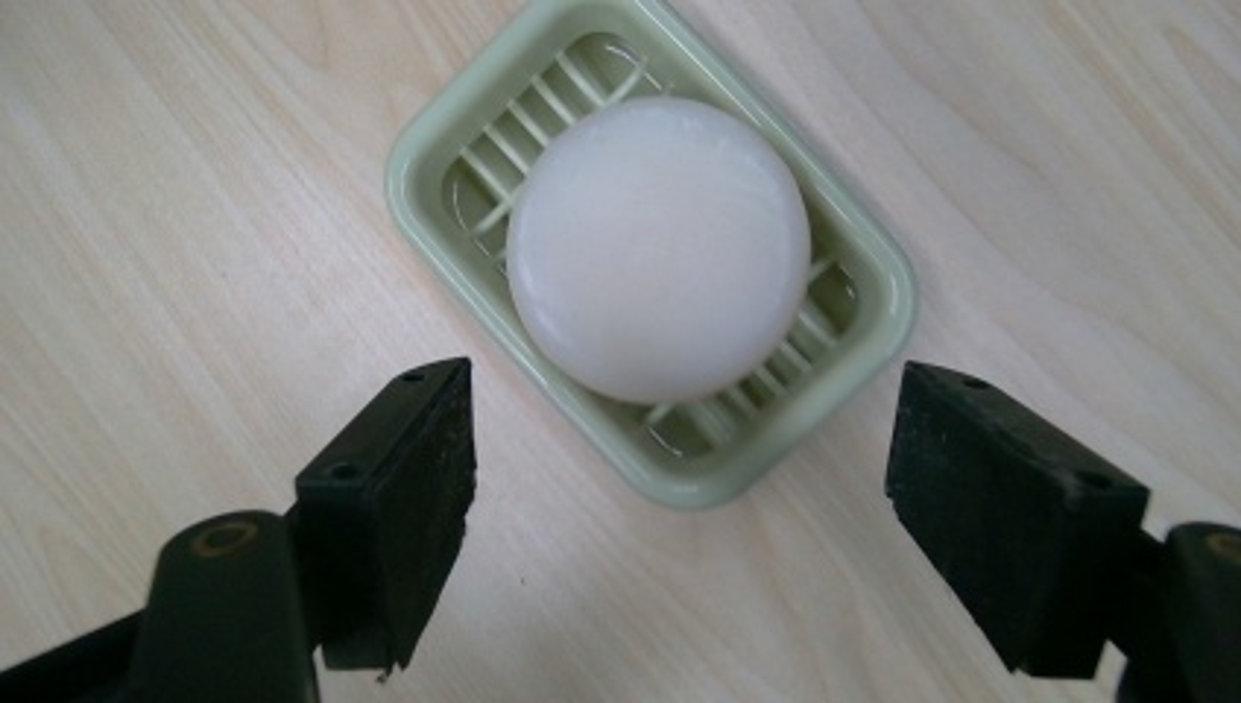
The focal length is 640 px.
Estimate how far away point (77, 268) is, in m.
0.203
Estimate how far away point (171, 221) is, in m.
0.199
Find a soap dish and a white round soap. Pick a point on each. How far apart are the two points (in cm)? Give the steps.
Soap dish: at (583, 54), depth ≈ 16.3 cm
White round soap: at (660, 229), depth ≈ 12.8 cm
Offset in the image plane ≈ 5.5 cm
Depth offset = 16.3 − 12.8 = 3.5 cm
Straight-line distance = √(offset in the image plane² + depth offset²) = √(5.5² + 3.5²) = 6.5 cm
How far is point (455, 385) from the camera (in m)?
0.092
